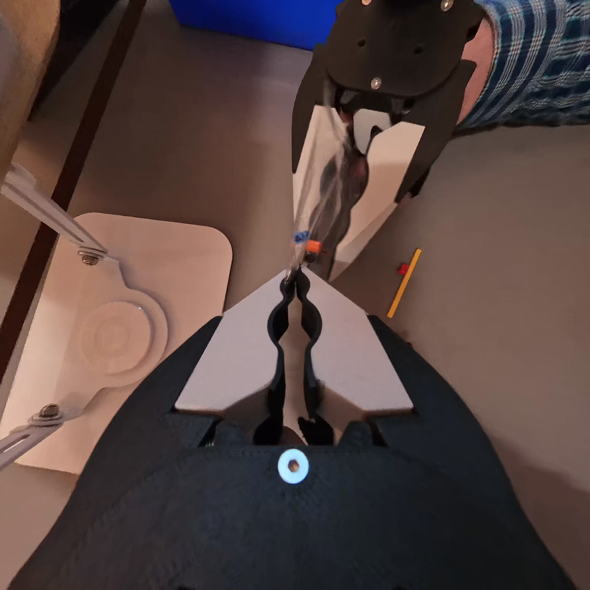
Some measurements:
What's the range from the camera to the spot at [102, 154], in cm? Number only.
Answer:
25.7
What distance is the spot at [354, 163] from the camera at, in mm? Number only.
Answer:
163
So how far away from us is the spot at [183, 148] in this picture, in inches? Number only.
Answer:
10.2
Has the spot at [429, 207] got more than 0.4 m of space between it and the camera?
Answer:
no
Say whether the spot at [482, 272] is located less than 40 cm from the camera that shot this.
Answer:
yes
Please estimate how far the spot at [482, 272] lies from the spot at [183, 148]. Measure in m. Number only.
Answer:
0.322
